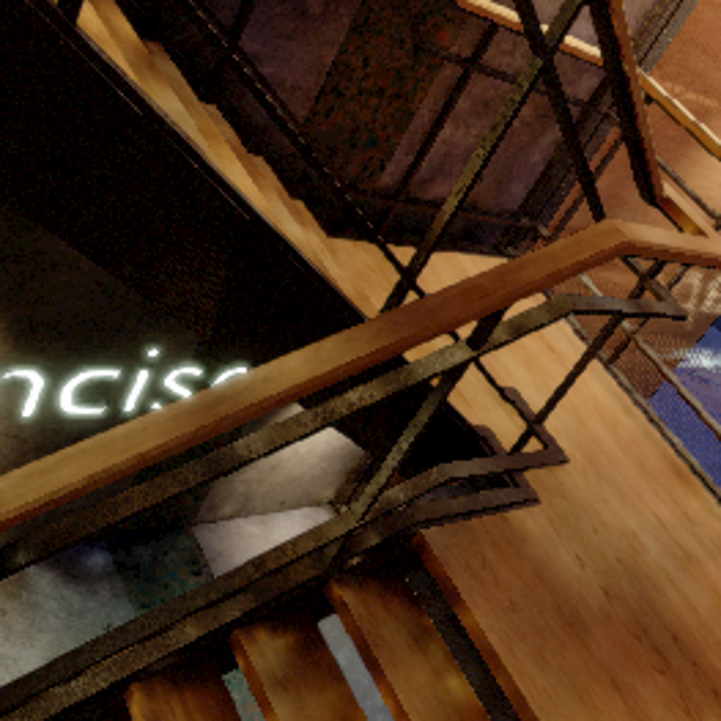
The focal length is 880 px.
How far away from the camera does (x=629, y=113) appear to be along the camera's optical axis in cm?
224

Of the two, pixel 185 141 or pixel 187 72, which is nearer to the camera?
pixel 185 141

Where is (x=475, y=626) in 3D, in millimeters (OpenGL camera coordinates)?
(352, -778, -2535)

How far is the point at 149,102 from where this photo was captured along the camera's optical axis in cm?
165

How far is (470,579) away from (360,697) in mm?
2626

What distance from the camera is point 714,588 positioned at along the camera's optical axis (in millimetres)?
3156

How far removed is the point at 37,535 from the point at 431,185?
8.92 ft

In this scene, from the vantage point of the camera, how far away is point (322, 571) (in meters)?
2.65

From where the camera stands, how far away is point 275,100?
128 inches

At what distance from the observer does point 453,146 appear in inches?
160

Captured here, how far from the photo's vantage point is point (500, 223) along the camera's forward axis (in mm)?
4643

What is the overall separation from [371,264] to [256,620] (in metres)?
1.73

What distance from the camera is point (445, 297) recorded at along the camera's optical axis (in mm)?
2014

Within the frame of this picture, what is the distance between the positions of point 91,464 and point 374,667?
1.10 m

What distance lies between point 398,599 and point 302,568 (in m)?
0.31

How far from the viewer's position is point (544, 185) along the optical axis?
4.53 metres

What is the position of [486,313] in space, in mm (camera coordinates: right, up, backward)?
(306, 108, -2019)

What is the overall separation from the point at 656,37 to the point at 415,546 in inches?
111

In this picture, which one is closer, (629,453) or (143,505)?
(143,505)

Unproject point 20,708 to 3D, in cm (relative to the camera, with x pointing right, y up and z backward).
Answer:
(-86, -92, -250)

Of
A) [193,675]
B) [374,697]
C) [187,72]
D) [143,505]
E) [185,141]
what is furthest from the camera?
[374,697]

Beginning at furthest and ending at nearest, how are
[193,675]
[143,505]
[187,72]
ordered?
[187,72]
[193,675]
[143,505]

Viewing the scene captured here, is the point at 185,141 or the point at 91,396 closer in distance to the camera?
the point at 185,141
